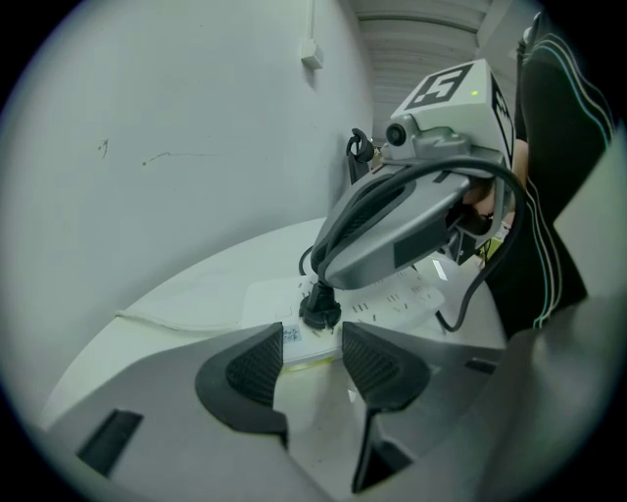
Q: Any black plug in view? Reply YES or NO.
A: YES
Q: Please tell me the depth of the spot at pixel (x=278, y=162) as seen from the camera. A rough figure will do.
A: 383 mm
Q: what's the real distance the spot at pixel (x=377, y=220) to the spot at pixel (x=181, y=240)
A rough figure will do.
A: 301 mm
